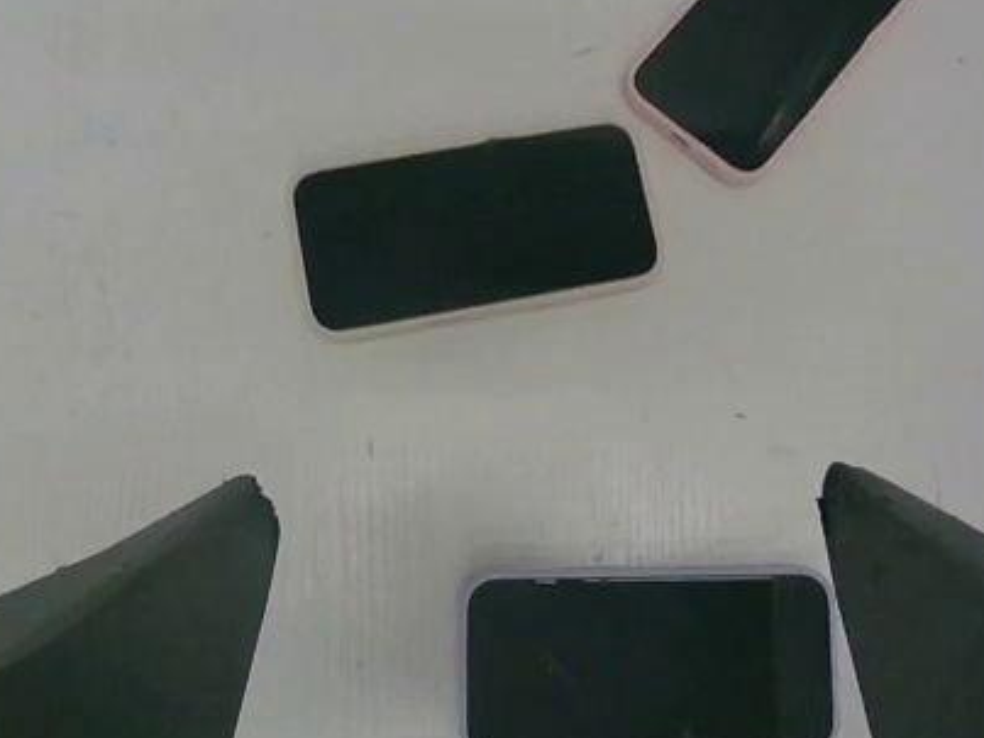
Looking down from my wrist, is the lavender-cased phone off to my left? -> No.
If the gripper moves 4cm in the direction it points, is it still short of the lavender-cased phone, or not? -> Yes.
